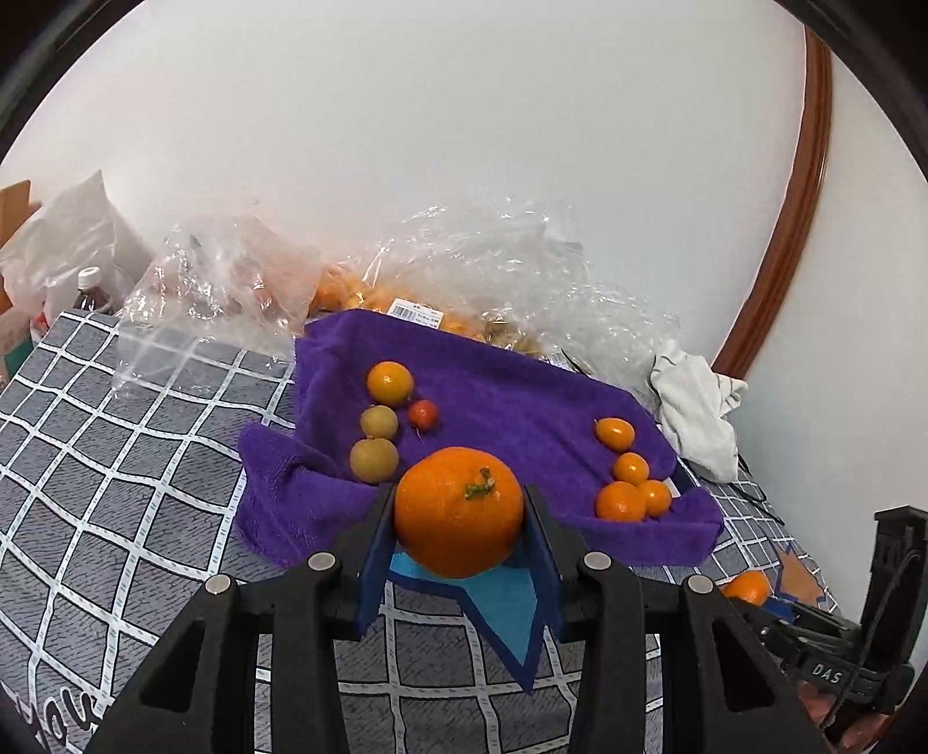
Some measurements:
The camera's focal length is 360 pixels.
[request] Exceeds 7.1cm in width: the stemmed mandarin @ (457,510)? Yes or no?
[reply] No
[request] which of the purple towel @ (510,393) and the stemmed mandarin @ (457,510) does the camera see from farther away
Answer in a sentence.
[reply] Of the pair the purple towel @ (510,393) and the stemmed mandarin @ (457,510), the one farther out is the purple towel.
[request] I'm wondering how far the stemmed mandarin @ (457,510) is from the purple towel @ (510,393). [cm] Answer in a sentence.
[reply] The estimated distance from the stemmed mandarin @ (457,510) to the purple towel @ (510,393) is 26.4cm.
